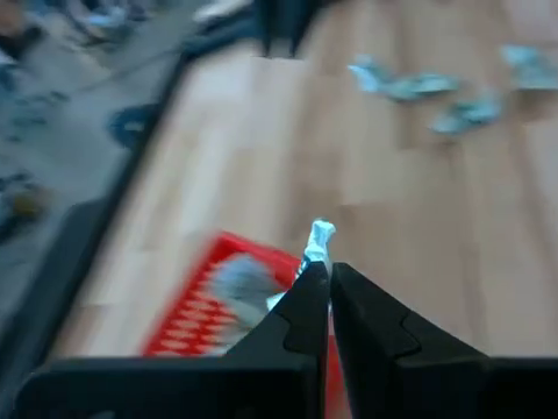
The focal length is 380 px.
I'd like the distance from the camera to the spot at x=420, y=80. Use meters. Digits only.
Answer:
0.315
How far from the camera would you say the spot at x=280, y=76 is (meters)? Digits only.
Answer:
0.436
How far from the camera would you say the spot at x=228, y=29 is (meters)? Digits only.
Answer:
0.556
Depth of the spot at x=279, y=255 from the viewer (meters)? Digits only.
Answer:
0.214
Is it the case that the spot at x=122, y=36 is closer to the camera than the spot at x=363, y=21? Answer yes or no.
Answer:
No.
Estimate the real-world distance between the spot at x=280, y=76 and the spot at x=420, y=80. Use meters. Digits only.
Answer:
0.174
Please tell me the depth of the spot at x=252, y=340 as seen from the camera. Use meters. Digits only.
Answer:
0.063
